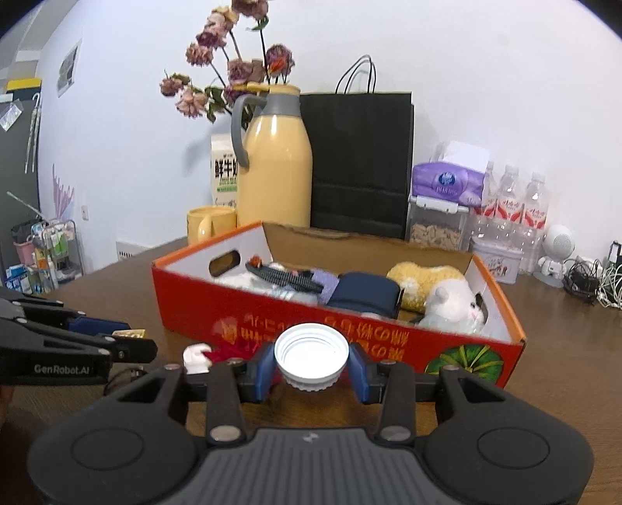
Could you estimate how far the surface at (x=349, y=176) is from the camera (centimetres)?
54.6

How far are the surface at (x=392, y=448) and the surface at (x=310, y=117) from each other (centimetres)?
61.6

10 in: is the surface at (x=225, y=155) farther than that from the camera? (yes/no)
yes

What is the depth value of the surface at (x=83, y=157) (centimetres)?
110.4

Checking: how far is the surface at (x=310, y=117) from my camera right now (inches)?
21.2

